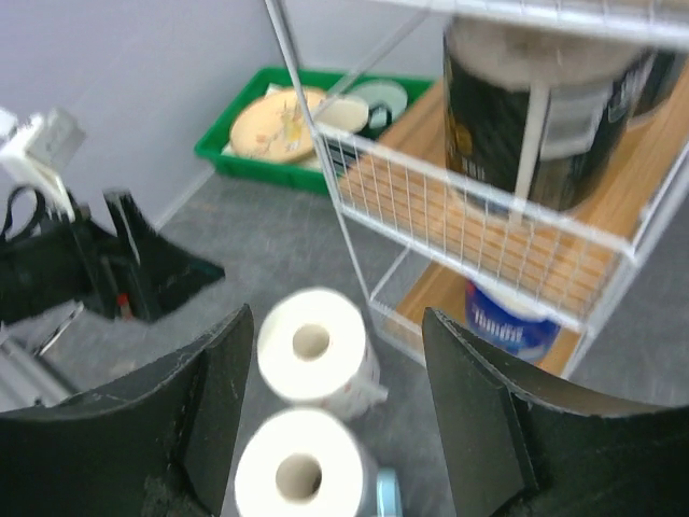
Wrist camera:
gripper pushed 0.07 m where it points... still short of the white paper towel roll at (317,358)?

Yes.

remaining end effector advance to the dark-wrapped paper towel roll at (539,102)?

Along the gripper's pointing direction, the dark-wrapped paper towel roll at (539,102) lies ahead of the fingertips by 0.092 m.

Right or left: which way to slide the gripper toward the dark-wrapped paper towel roll at (539,102)?

To reach the dark-wrapped paper towel roll at (539,102), the hand has to go right.

Operator question: is the white paper towel roll at (317,358) on the right of the gripper?

No.

